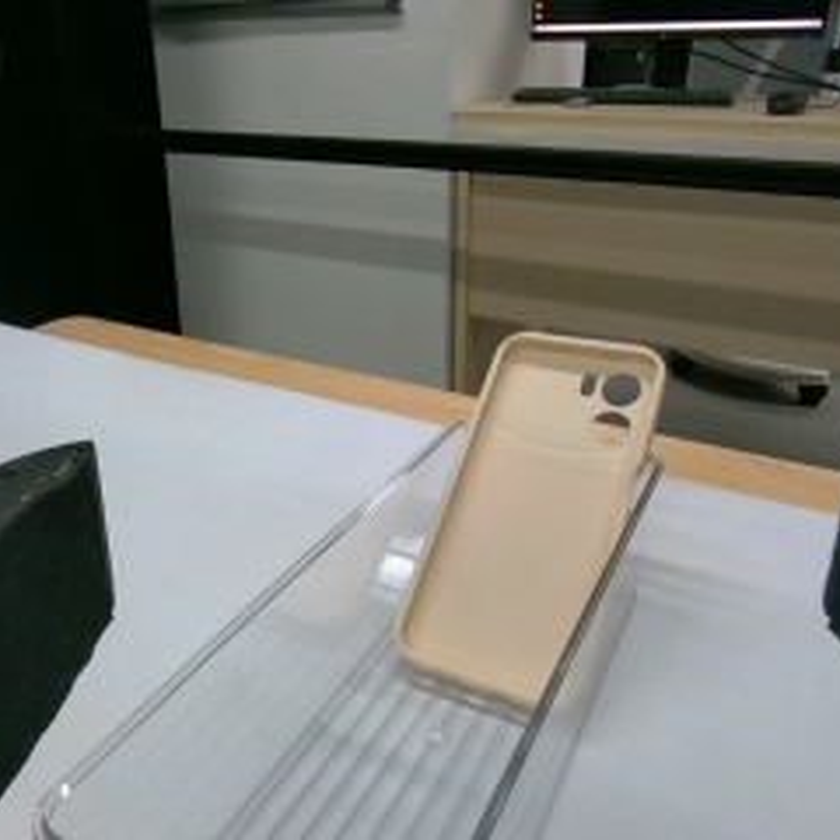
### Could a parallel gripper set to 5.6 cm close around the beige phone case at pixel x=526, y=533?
No.

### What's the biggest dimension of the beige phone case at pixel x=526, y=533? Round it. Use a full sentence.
Judging from the image, the beige phone case at pixel x=526, y=533 is about 17 cm long.

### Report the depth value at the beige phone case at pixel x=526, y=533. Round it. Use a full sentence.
The beige phone case at pixel x=526, y=533 lies at roughly 33 cm from the camera.

